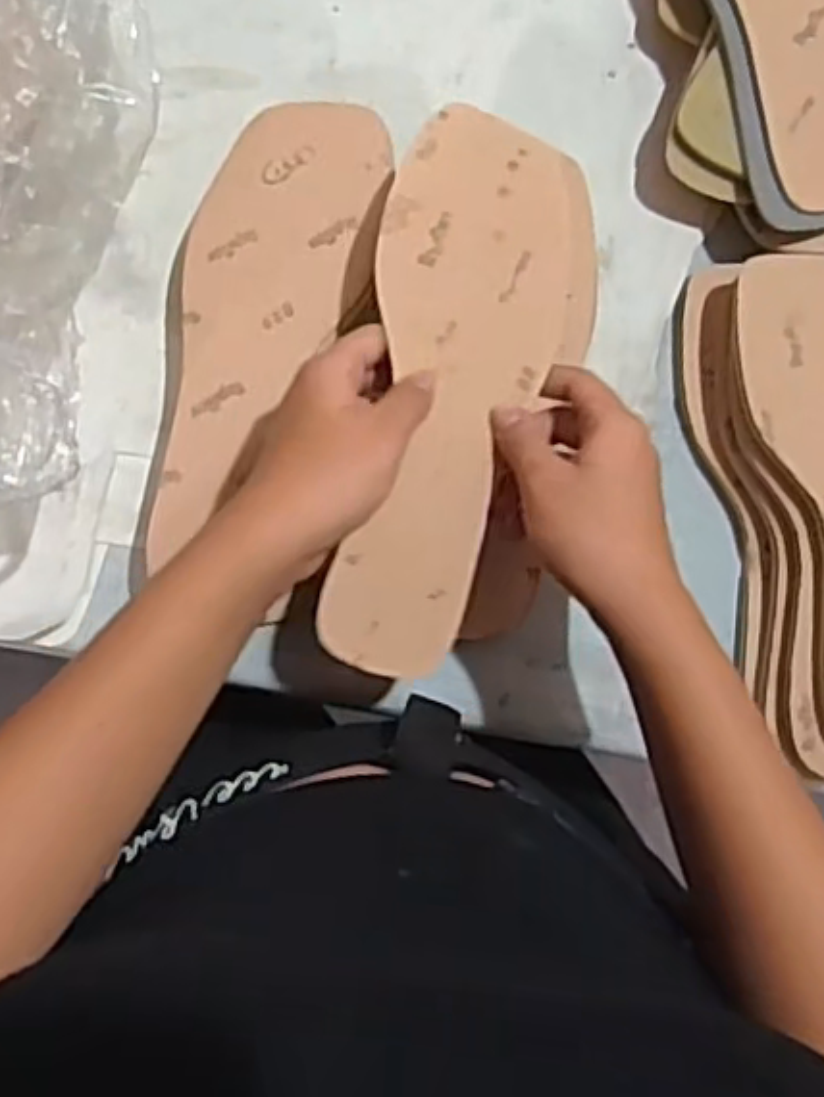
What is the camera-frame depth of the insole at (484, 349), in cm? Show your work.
Edge pixels: (502, 120), (411, 682)
Actual size across the view ≈ 24.9 cm
Size in the image = √((502 - 411)² + (682 - 120)²) = 569 px
Focal length ≈ 1110 px
Depth = focal length · actual size / size in the image = 1110 · 24.9 / 569 = 48.6 cm
